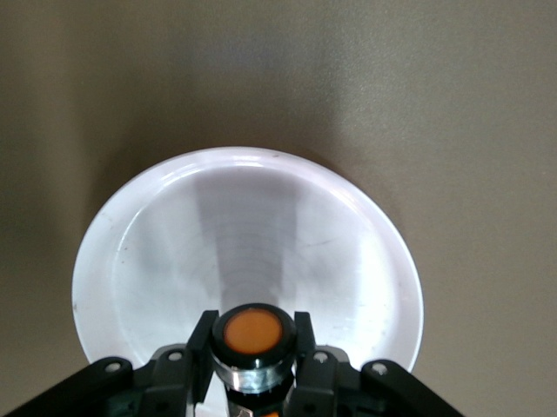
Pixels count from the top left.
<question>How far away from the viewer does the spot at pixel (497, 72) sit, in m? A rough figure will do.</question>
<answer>0.16</answer>
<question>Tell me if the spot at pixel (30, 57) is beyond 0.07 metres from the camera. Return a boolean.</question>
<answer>True</answer>
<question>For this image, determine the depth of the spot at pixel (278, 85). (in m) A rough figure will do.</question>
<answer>0.16</answer>
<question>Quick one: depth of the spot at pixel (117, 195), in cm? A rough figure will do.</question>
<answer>17</answer>
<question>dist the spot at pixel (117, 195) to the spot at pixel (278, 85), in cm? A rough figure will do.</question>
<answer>10</answer>
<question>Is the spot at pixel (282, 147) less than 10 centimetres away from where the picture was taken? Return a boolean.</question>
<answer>False</answer>
